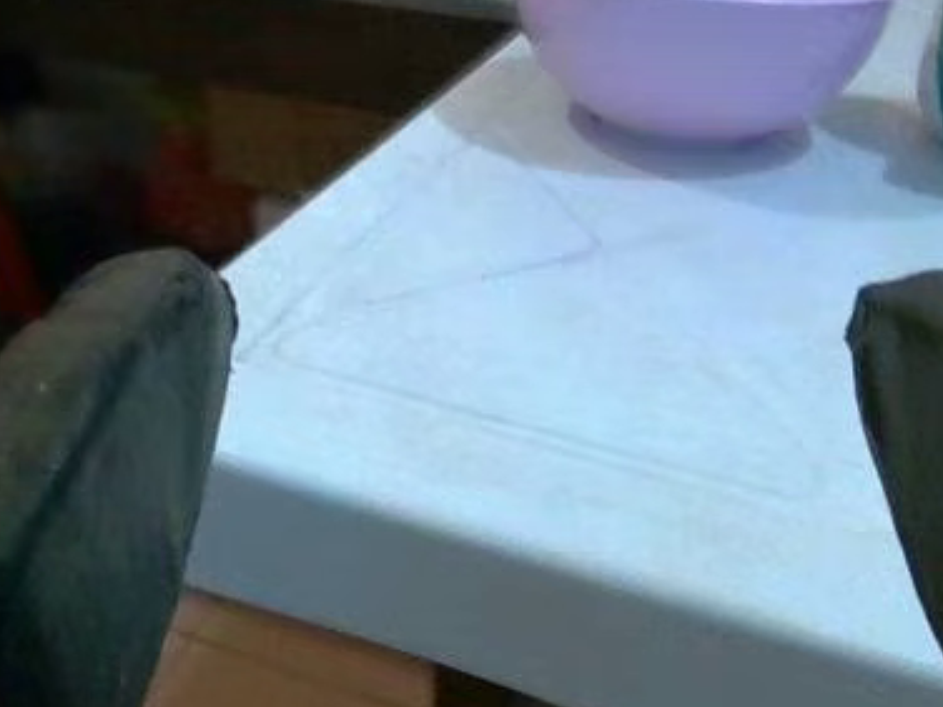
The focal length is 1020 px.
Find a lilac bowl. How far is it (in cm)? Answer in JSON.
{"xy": [685, 28], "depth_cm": 31.9}
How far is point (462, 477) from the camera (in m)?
0.20
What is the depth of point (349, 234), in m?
0.29
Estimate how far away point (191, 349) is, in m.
0.09
